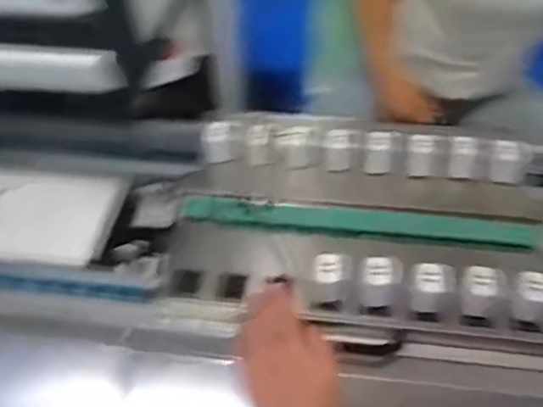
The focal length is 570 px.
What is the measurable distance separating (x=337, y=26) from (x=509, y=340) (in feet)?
3.473

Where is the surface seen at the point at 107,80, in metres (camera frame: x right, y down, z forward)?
(-0.191, -0.144, 0.661)

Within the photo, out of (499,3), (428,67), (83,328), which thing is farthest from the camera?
(428,67)

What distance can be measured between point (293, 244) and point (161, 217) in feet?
0.869

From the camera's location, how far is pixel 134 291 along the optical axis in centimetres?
76.1

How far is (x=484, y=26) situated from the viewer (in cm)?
94.3

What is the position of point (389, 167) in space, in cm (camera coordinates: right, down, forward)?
(17.4, -5.3, 83.3)

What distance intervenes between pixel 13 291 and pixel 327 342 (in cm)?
42.6

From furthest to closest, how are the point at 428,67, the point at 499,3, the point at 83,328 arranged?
the point at 428,67 → the point at 499,3 → the point at 83,328

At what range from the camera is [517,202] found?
2.706 feet

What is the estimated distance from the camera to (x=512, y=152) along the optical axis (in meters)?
0.801

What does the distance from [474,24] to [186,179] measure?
21.25 inches

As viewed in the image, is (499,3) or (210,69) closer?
(499,3)

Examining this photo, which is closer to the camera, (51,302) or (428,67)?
(51,302)

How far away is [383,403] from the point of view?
3.302 feet

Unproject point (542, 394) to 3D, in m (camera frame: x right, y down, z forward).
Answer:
(0.310, 0.219, 0.649)

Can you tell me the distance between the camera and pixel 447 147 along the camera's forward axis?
83.3cm

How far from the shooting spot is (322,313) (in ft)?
2.241

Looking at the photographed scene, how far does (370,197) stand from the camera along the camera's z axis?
85.9 cm

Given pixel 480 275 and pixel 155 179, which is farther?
pixel 155 179

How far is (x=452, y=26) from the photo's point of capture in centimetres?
96.0

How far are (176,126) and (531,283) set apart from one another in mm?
581

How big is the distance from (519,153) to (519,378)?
1.028 ft
